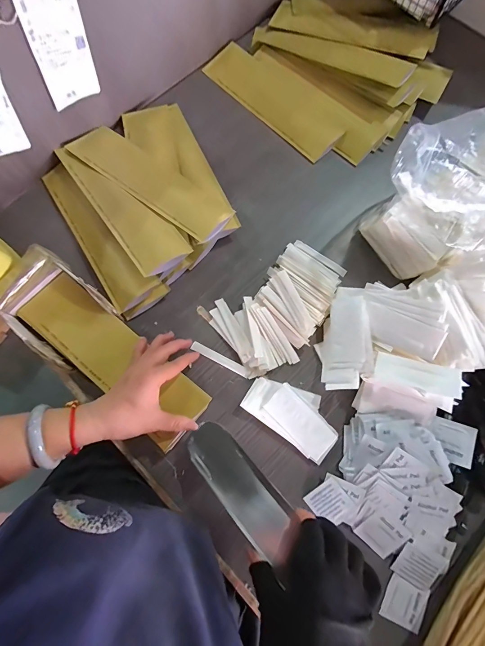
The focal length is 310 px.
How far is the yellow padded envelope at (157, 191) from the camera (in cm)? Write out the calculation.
Opposite edges: (83, 135), (220, 229)
True span ≈ 25.9 cm
Span in the image = sqrt((220 - 83)^2 + (229 - 135)^2) = 166 px
Depth = focal length * true span / span in the image = 310 * 25.9 / 166 = 48.4 cm
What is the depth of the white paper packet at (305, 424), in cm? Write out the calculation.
Opposite edges: (272, 395), (329, 452)
True span ≈ 10.7 cm
Span in the image = sqrt((329 - 272)^2 + (452 - 395)^2) = 81 px
Depth = focal length * true span / span in the image = 310 * 10.7 / 81 = 41.0 cm
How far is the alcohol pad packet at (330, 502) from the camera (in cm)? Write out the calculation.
Opposite edges: (314, 488), (348, 523)
True span ≈ 6.2 cm
Span in the image = sqrt((348 - 314)^2 + (523 - 488)^2) = 49 px
Depth = focal length * true span / span in the image = 310 * 6.2 / 49 = 39.2 cm
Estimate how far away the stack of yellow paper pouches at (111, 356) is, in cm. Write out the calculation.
Opposite edges: (49, 283), (197, 419)
True span ≈ 27.1 cm
Span in the image = sqrt((197 - 49)^2 + (419 - 283)^2) = 201 px
Depth = focal length * true span / span in the image = 310 * 27.1 / 201 = 41.8 cm
